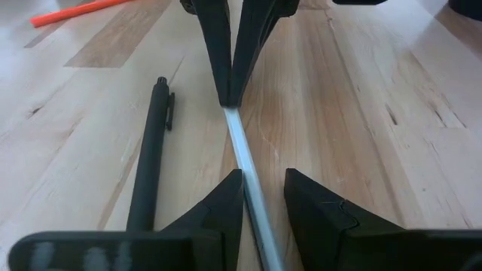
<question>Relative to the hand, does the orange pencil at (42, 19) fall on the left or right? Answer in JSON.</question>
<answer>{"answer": "left"}</answer>
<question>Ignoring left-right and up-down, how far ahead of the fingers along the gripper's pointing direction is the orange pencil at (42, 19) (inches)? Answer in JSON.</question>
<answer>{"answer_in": 5.1}</answer>
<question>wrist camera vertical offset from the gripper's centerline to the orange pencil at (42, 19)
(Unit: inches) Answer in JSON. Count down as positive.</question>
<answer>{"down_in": -3.0}</answer>
